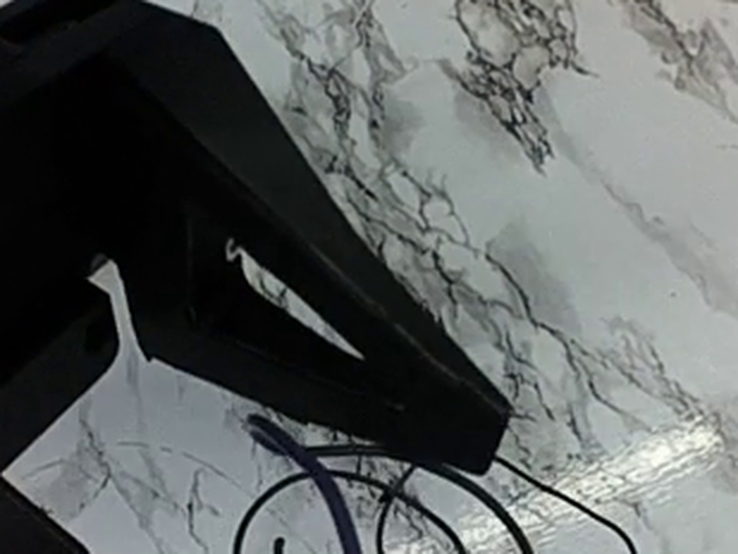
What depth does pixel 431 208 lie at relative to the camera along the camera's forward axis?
345 mm

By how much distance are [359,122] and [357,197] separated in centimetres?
3.6

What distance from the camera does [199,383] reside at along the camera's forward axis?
0.328m

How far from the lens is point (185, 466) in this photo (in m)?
0.318

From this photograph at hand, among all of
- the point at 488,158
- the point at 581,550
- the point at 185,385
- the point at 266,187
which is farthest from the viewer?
the point at 488,158

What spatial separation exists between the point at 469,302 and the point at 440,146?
7.1cm

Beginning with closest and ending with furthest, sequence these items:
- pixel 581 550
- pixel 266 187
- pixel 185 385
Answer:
pixel 266 187 < pixel 581 550 < pixel 185 385

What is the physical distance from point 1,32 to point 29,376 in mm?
62

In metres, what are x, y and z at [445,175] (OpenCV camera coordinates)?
(0.033, -0.043, 0.350)

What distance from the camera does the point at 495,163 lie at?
1.147 ft

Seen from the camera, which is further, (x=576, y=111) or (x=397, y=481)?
(x=576, y=111)

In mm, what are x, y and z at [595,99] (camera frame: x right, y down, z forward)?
(103, -80, 356)

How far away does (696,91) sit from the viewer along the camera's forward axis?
354mm

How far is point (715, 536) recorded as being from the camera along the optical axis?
29.2 cm

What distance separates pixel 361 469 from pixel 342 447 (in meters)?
0.012

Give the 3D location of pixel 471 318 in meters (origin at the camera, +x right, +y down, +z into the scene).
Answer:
(0.041, 0.017, 0.328)

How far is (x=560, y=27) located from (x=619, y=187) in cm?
8.6

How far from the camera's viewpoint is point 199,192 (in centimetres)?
11.9

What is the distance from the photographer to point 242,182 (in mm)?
113

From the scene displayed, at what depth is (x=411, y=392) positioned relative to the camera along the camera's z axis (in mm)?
114

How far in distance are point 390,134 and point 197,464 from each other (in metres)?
0.162

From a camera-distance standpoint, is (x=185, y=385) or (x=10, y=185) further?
(x=185, y=385)

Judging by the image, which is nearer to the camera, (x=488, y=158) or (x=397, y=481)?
(x=397, y=481)
